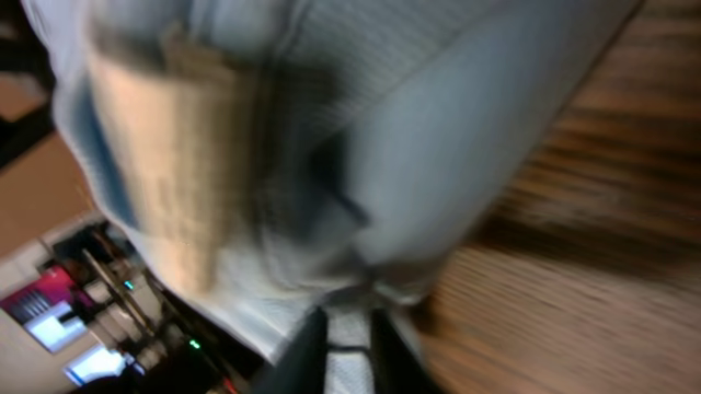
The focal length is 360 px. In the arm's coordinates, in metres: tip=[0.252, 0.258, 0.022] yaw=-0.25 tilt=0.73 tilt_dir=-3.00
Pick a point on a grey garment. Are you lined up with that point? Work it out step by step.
Grey garment: pixel (424, 87)
Where the gripper would land, going straight down: (373, 296)
Error right in the picture ≈ 0.004 m
Error up in the picture ≈ 0.061 m
Picture right, in the arm's axes = (cos(yaw), sin(yaw)) = (cos(-0.25), sin(-0.25)) = (0.969, -0.247)
Picture up, in the arm's axes = (-sin(yaw), cos(yaw)) = (0.247, 0.969)
Move = error right * picture right + error up * picture up = 0.004 * (0.969, -0.247) + 0.061 * (0.247, 0.969) = (0.019, 0.058) m
Target = tip + move = (0.252, 0.258) + (0.019, 0.058) = (0.271, 0.316) m
Length of the move = sqrt(0.019^2 + 0.058^2) = 0.061 m
Lined up (within 0.02 m)? 0.061 >= 0.02, so no
